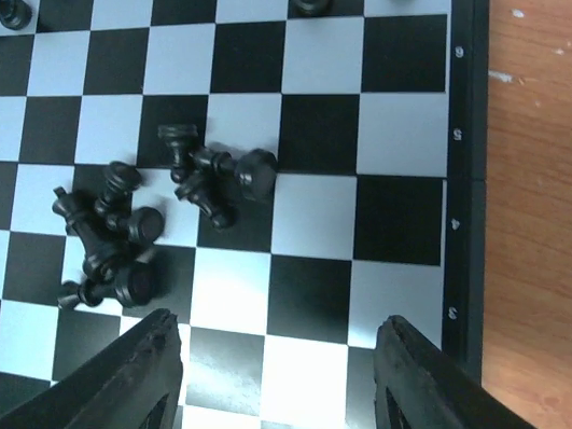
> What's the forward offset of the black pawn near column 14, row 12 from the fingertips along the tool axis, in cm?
Around 14.7 cm forward.
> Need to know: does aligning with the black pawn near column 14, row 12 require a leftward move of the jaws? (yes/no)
Yes.
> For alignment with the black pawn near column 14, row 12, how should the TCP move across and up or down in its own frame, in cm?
Shift 13.0 cm left and 5.5 cm up.
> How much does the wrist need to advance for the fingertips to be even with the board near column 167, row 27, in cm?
Estimated 12.9 cm.
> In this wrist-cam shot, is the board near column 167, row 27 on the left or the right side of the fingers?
For the board near column 167, row 27, it's left.
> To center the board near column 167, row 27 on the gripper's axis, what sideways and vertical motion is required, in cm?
Move the gripper 5.2 cm left and 5.0 cm up.
